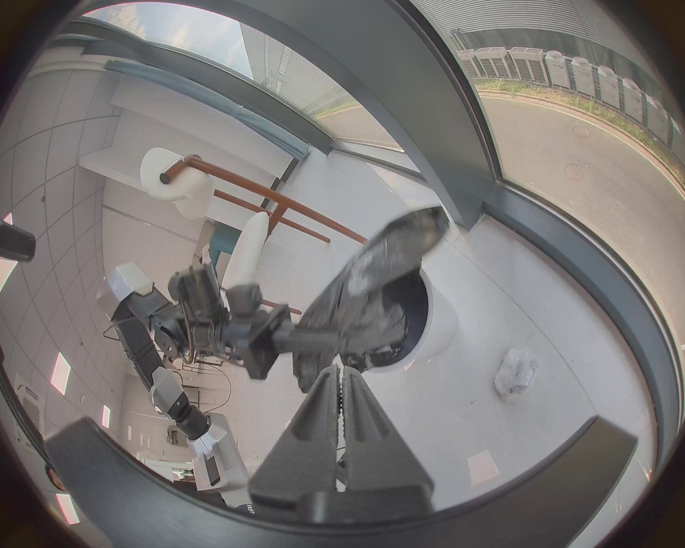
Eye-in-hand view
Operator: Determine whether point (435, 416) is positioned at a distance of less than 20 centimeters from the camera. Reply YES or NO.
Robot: NO.
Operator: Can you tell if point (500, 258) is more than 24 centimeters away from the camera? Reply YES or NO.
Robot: YES.
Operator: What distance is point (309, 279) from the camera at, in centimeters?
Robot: 103.6 centimeters.
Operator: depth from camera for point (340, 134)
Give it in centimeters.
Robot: 114.7 centimeters.
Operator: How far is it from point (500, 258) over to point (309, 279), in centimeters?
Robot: 88.1 centimeters.
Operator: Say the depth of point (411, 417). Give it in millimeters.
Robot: 411 millimeters.
